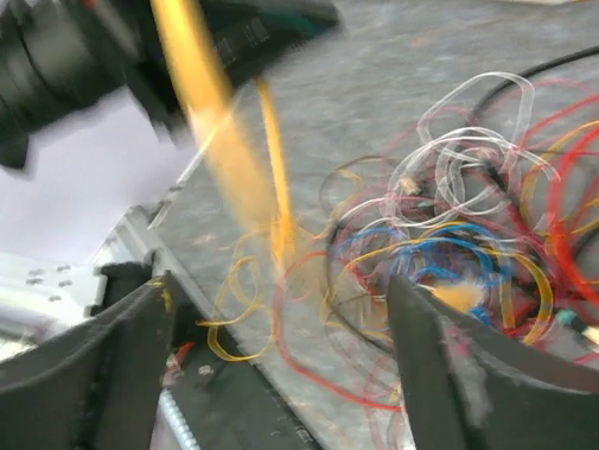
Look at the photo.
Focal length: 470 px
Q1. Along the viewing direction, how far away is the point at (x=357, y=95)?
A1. 62 cm

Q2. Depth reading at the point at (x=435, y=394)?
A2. 10 cm

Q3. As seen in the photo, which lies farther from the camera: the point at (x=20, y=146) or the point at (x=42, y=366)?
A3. the point at (x=20, y=146)

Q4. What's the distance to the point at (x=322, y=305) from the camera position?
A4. 52 cm

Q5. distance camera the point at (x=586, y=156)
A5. 42 cm

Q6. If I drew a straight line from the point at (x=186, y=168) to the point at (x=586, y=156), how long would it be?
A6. 65 cm

